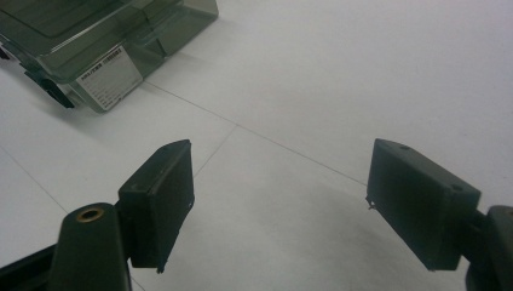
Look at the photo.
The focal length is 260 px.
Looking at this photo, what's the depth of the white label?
0.169 meters.
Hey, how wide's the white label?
0.033 meters.
